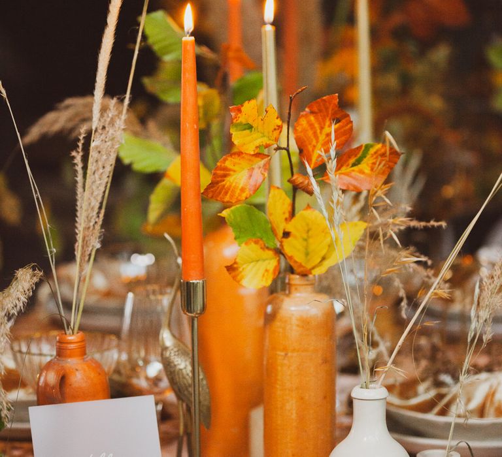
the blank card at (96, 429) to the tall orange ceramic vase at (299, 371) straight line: 8.3 inches
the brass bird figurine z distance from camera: 43.5 inches
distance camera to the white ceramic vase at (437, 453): 40.1 inches
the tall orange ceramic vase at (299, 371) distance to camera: 40.8 inches
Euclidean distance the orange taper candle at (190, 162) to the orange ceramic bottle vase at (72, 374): 9.8 inches
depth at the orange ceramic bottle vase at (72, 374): 40.8 inches
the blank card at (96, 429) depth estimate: 40.1 inches
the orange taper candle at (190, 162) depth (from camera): 38.8 inches
